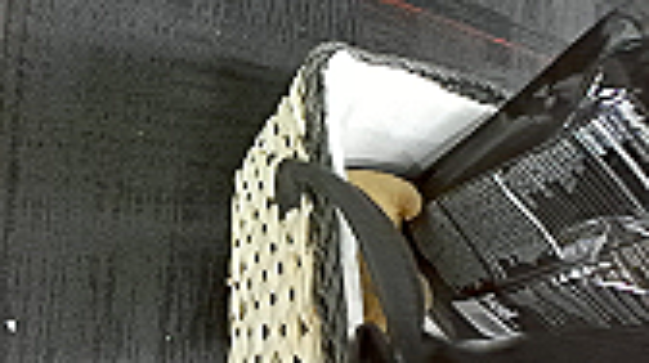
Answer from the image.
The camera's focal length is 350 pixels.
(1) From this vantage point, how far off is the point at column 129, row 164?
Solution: The depth is 13.3 in.
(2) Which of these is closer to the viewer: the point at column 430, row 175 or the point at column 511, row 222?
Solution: The closer one is the point at column 511, row 222.
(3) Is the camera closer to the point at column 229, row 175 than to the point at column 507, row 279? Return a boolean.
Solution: False
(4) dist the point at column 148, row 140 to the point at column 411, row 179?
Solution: The distance is about 10.1 in.
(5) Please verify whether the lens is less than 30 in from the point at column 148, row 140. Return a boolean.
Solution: True
